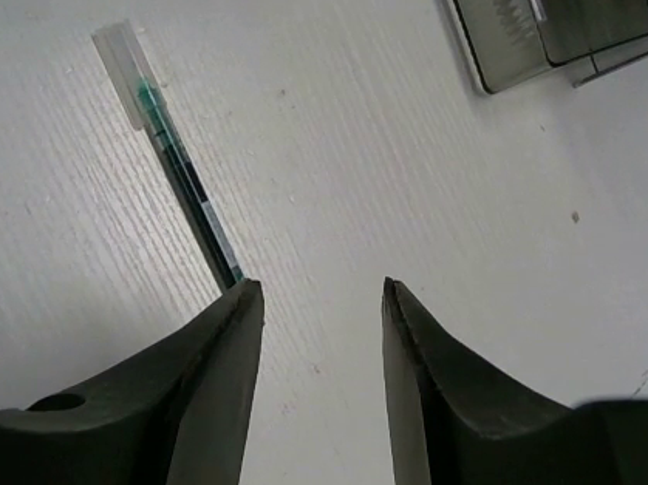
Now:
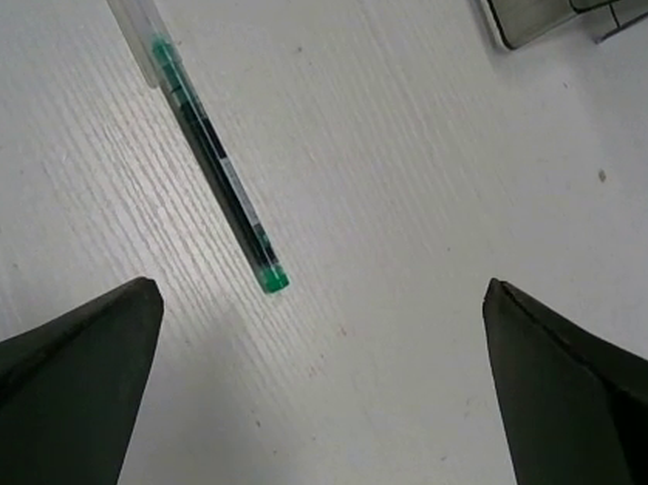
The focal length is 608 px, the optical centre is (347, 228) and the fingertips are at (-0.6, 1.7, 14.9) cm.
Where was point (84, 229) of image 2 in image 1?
[66, 269]
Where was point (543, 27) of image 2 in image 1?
[523, 74]
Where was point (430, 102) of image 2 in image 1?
[409, 145]
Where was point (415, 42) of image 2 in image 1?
[396, 85]
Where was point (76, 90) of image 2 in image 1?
[62, 132]
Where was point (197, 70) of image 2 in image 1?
[181, 113]
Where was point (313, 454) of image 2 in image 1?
out of view
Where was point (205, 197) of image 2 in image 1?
[185, 238]
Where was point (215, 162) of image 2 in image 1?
[196, 206]
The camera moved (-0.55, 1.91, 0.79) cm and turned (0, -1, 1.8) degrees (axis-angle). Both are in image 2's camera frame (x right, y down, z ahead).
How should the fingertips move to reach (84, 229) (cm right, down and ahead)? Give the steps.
Same point in image 1: (66, 269)
Lens distortion: small
Without the rotation = (66, 269) rotated by (0, 1, -1.8) degrees = (80, 277)
Disparity in y = 277 - 229 = 48 px
Pixels from centre = 277 - 228 = 49 px
Depth = (focal length * move down - pixels from centre * move ahead) / disparity = (608 * 1.91 - 49 * 0.79) / 48 = (1161.28 - 38.71) / 48 = 1122.57 / 48 = 23.4 cm
Right of the camera = (x - centre x) * depth / focal length = (84 - 347) * 23.4 / 608 = -10.1 cm
Down from the camera = (y - centre y) * depth / focal length = (229 - 228) * 23.4 / 608 = 0.0 cm
Offset = (right, down, depth) - fingertips = (-10.1, 0.0, 23.4) - (-0.6, 1.7, 14.9) = (-9.5, -1.7, 8.5) cm
If I closed now, would that point be between the fingertips? no
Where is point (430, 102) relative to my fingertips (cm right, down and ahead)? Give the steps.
Same point in image 1: (409, 145)
Lens distortion: small
Without the rotation = (409, 145) rotated by (0, 1, -1.8) degrees = (417, 143)
Disparity in y = 143 - 102 = 41 px
Pixels from centre = 143 - 228 = -85 px
Depth = (focal length * move down - pixels from centre * move ahead) / disparity = (608 * 1.91 - (-85) * 0.79) / 41 = (1161.28 - (-67.15)) / 41 = 1228.43 / 41 = 30.0 cm
Right of the camera = (x - centre x) * depth / focal length = (430 - 347) * 30.0 / 608 = 4.1 cm
Down from the camera = (y - centre y) * depth / focal length = (102 - 228) * 30.0 / 608 = -6.2 cm
Offset = (right, down, depth) - fingertips = (4.1, -6.2, 30.0) - (-0.6, 1.7, 14.9) = (4.7, -7.9, 15.1) cm
If I closed now, would that point be between the fingertips? no
